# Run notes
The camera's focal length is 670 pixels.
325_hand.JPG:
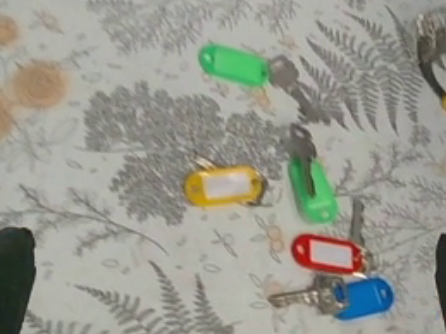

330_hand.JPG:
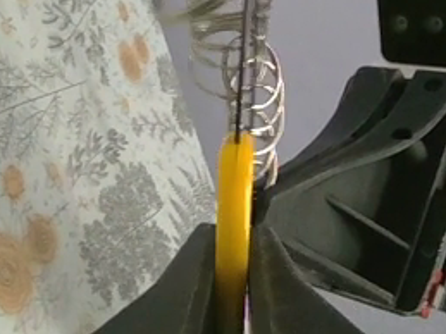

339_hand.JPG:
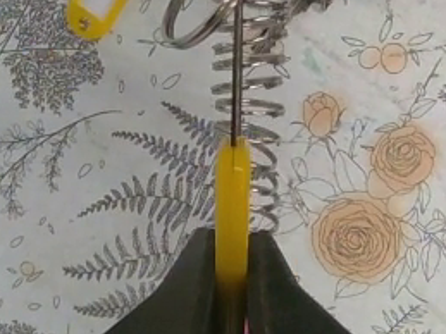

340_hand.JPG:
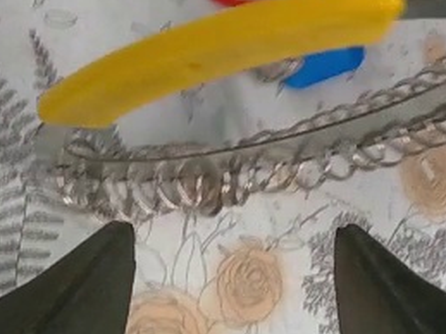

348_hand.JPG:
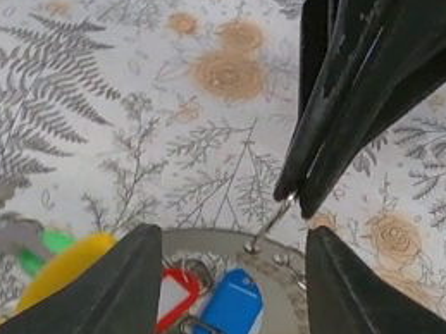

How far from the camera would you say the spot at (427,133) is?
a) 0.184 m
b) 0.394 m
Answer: b
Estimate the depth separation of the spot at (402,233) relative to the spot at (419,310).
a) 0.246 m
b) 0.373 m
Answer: a
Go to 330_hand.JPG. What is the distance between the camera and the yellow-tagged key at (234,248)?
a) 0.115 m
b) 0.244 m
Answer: a
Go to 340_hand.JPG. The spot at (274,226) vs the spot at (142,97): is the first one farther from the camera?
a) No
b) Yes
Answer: b
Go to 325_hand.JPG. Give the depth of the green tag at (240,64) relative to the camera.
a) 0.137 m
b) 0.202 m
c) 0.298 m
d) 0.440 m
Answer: d
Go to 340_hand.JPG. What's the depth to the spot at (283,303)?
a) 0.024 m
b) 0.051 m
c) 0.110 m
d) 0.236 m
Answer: d
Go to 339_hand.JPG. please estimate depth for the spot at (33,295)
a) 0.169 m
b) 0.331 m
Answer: b
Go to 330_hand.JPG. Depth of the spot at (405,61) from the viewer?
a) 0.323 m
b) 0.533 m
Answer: a
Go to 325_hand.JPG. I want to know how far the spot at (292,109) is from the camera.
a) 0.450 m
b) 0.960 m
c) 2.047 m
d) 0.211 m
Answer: a
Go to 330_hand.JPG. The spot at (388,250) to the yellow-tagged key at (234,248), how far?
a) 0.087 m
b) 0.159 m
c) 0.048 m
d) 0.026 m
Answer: b
